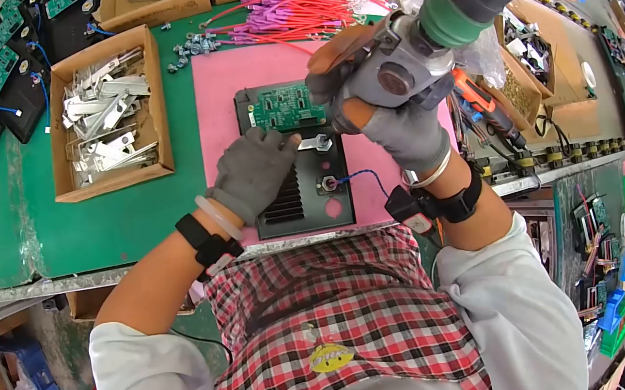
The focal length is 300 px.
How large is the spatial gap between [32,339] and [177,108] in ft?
4.657

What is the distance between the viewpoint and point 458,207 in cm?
26.5

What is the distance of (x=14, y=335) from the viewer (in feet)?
2.445

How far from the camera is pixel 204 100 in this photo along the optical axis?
380 millimetres

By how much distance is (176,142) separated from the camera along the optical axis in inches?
14.51

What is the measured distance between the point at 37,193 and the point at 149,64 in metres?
0.275

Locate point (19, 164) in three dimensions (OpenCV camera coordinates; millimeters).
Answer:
(-490, -68, 318)

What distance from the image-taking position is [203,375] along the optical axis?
277mm

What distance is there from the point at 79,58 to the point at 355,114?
0.406m

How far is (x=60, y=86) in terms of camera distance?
318 millimetres

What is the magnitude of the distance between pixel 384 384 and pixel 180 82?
439 mm

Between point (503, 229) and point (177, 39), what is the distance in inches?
19.96

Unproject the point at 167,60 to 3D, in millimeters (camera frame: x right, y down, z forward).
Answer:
(-208, -207, 373)

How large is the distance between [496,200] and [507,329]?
0.143 meters

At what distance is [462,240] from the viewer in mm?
299

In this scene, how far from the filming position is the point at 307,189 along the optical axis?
384mm

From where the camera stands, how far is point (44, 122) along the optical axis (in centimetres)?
32.2

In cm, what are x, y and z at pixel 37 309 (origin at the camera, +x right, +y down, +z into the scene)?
(-122.5, 49.8, 82.9)
